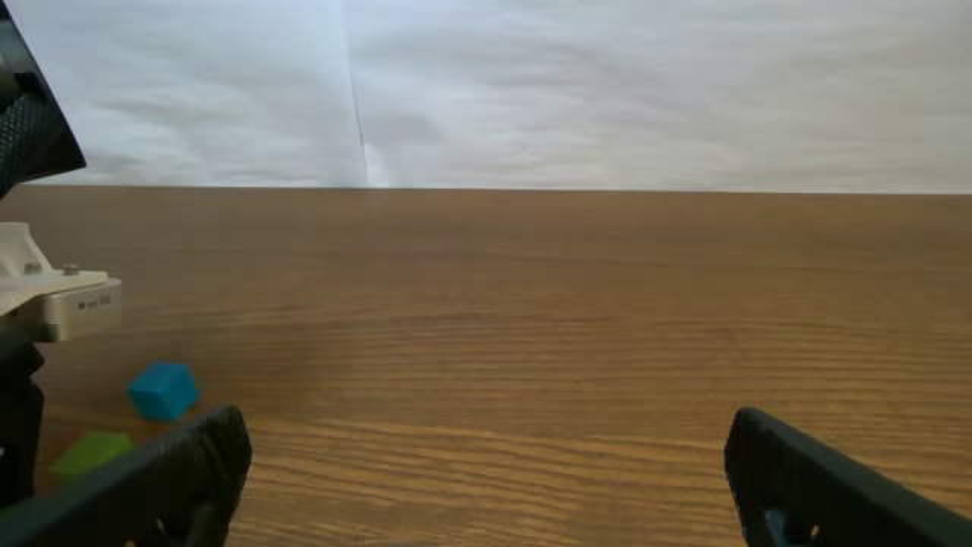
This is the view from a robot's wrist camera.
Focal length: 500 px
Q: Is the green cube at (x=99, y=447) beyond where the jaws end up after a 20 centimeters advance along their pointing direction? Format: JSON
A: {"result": false}
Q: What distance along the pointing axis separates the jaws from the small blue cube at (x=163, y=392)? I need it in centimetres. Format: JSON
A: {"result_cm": 16.9}
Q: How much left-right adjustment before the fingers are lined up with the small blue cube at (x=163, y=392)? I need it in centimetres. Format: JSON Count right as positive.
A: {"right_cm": -21.1}
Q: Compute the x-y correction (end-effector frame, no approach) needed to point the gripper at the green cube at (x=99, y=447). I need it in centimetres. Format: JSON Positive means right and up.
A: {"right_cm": -21.7, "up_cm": -13.9}
